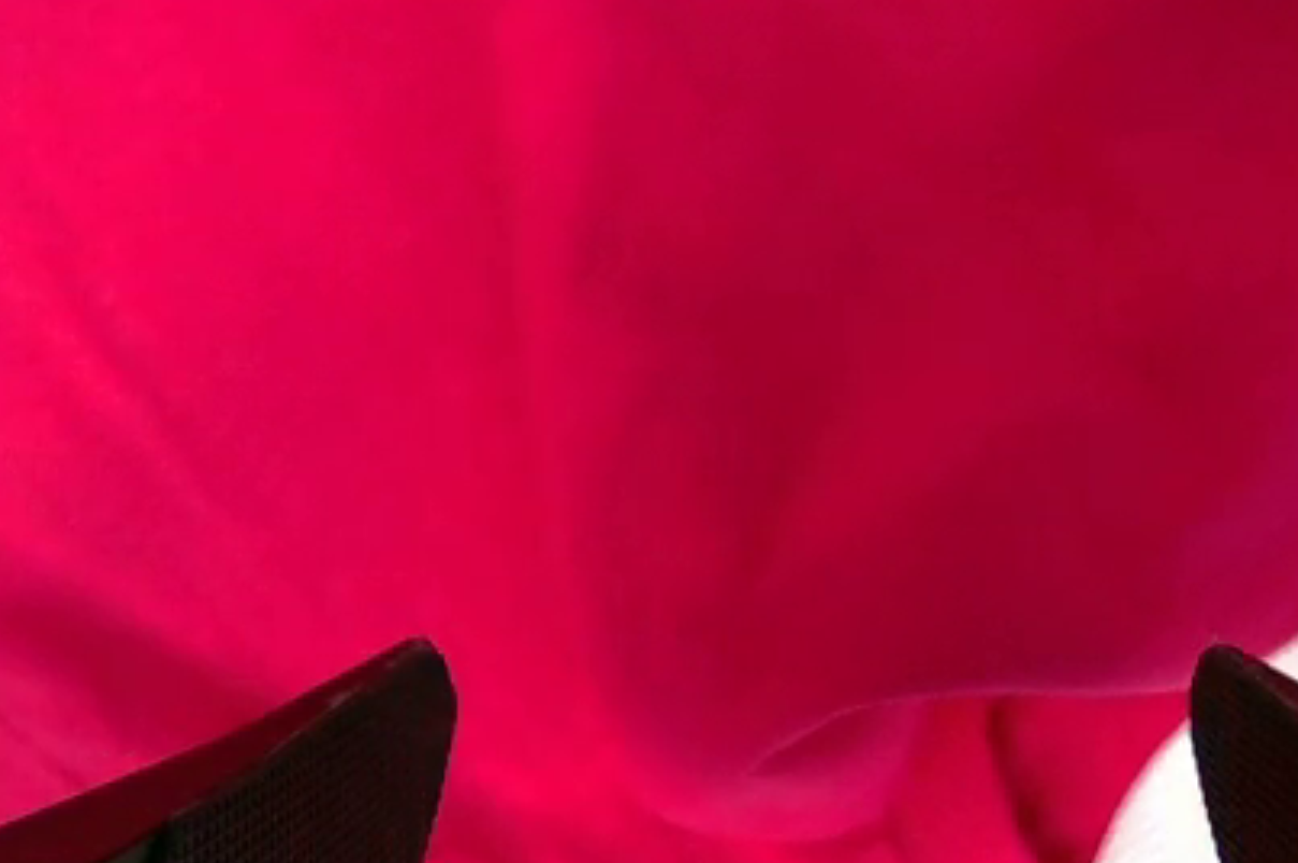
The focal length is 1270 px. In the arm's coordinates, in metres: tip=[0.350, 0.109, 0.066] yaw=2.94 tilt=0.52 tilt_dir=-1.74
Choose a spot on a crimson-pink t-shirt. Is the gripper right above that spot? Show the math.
Crimson-pink t-shirt: at (826, 259)
Spot straight below the gripper: (823, 529)
Offset right in the image ≈ 0.001 m
Offset up in the image ≈ 0.042 m
Image right, in the arm's axes = (cos(yaw), sin(yaw)) = (cos(2.94), sin(2.94)) = (-0.980, 0.200)
Image up, in the arm's axes = (-sin(yaw), cos(yaw)) = (-0.200, -0.980)
Move = offset right × image right + offset up × image up = 0.001 × (-0.980, 0.200) + 0.042 × (-0.200, -0.980) = (-0.009, -0.041) m
Goal = tip + move = (0.350, 0.109) + (-0.009, -0.041) = (0.341, 0.068) m
Distance to move = √((-0.009)² + (-0.041)²) = 0.042 m
Lined up (within 0.02 m)? 0.042 ≥ 0.02, so no
